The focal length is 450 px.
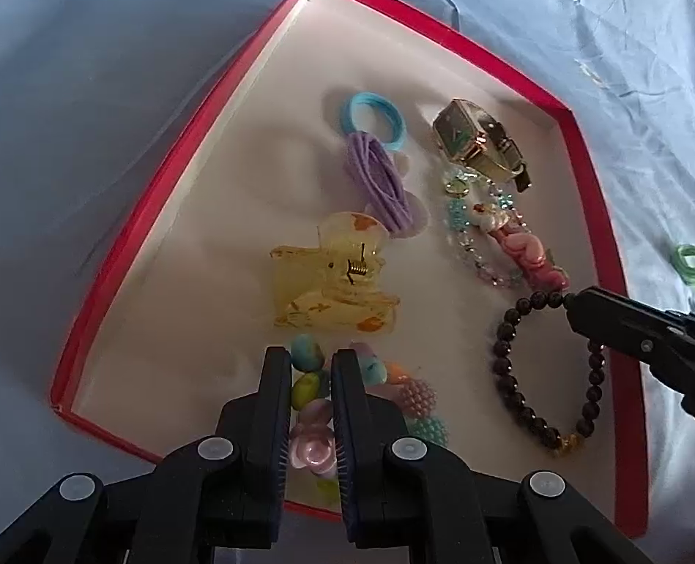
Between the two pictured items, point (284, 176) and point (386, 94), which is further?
point (386, 94)

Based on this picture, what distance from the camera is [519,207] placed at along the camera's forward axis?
0.763 feet

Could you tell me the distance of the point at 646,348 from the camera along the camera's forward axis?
0.147 metres

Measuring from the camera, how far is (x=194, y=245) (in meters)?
0.142

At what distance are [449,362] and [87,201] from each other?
14.5 centimetres

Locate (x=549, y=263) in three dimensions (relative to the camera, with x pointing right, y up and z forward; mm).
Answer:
(94, 7, 196)

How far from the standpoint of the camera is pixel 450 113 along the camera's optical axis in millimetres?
228

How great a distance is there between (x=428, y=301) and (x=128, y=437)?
0.386 feet

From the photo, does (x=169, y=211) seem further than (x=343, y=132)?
No

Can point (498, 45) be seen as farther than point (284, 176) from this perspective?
Yes

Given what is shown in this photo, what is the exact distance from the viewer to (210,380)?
12.5cm

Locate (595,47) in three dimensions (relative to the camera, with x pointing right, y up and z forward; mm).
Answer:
(307, 272, 431)

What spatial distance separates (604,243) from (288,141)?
0.590 feet

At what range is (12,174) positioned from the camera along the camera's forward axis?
0.137 meters

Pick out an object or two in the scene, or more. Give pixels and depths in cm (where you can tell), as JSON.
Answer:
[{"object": "red box", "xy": [176, 153], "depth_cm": 12.4}, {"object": "dark bead bracelet", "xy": [541, 374]}, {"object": "green hair tie", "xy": [694, 262]}, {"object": "pastel bead bracelet", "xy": [403, 395]}, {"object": "gold watch", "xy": [480, 136], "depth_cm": 21.5}]

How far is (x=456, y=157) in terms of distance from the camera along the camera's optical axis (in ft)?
0.728

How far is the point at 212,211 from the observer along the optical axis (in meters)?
0.152

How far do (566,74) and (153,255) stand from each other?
413 mm
